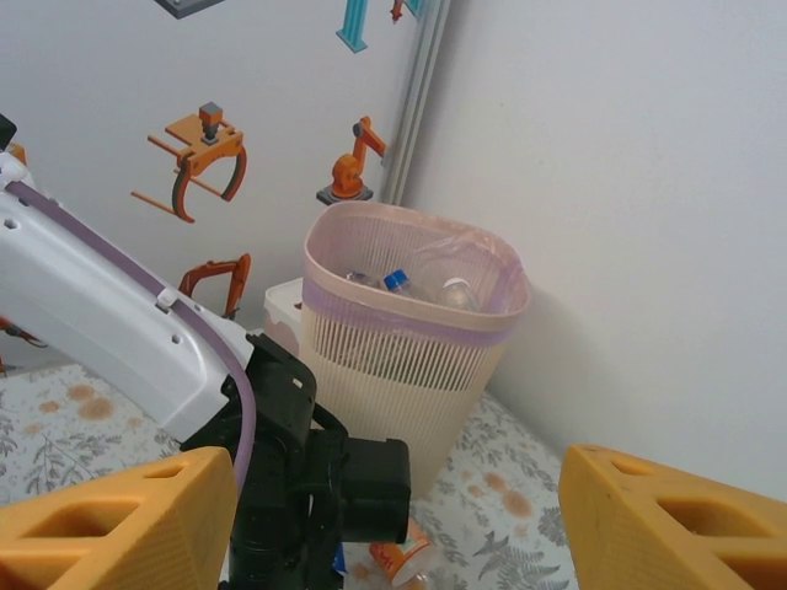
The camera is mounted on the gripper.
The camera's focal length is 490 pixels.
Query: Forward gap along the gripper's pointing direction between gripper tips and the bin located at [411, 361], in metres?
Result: About 0.350 m
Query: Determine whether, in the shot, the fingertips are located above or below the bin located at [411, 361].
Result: Below
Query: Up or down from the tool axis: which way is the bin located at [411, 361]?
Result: Down
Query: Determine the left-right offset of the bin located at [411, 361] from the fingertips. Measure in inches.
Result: Right: 0.6 in
